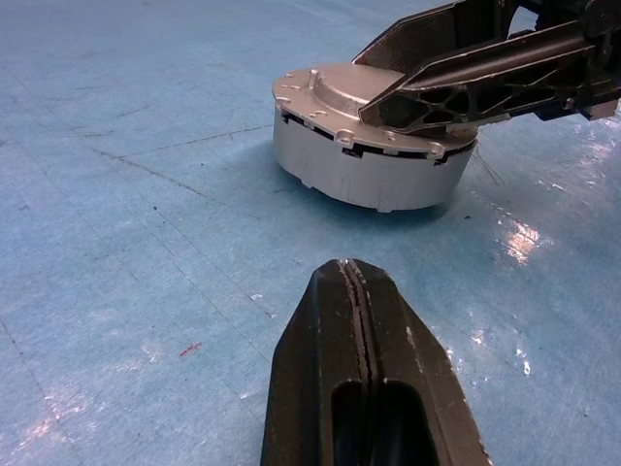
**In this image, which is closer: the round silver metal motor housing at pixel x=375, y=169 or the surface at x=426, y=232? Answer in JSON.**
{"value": "round silver metal motor housing at pixel x=375, y=169"}

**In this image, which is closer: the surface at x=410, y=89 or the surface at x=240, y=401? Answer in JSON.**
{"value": "surface at x=240, y=401"}

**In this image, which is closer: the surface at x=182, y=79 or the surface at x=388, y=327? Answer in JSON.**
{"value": "surface at x=388, y=327"}

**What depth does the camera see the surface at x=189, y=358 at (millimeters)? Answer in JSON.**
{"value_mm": 119}

